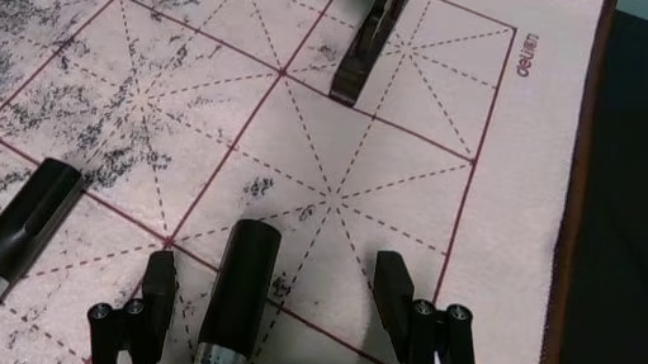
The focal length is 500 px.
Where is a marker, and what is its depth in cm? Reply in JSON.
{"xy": [240, 280], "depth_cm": 17.3}
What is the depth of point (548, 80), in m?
0.257
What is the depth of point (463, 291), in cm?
19.1
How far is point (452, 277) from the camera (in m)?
0.194
